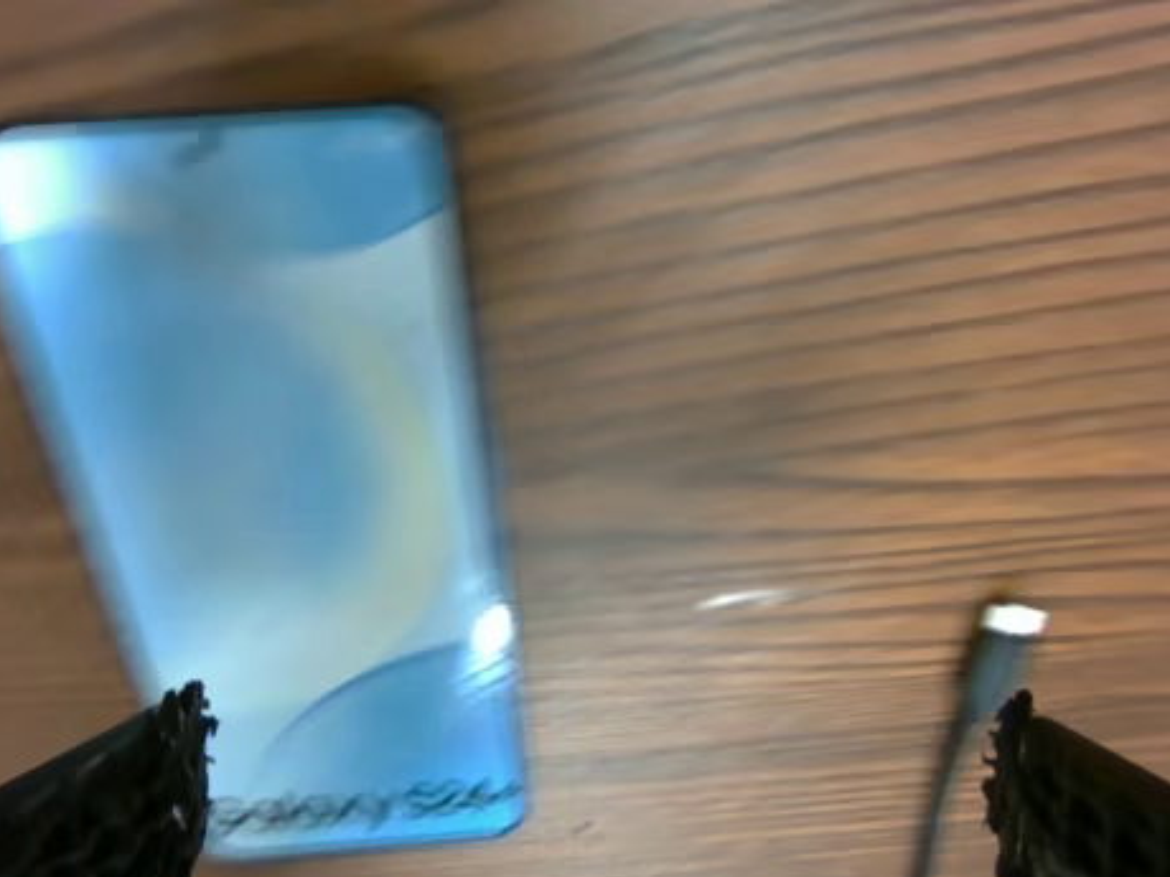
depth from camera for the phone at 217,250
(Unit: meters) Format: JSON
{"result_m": 0.133}

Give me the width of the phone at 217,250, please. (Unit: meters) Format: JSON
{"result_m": 0.079}

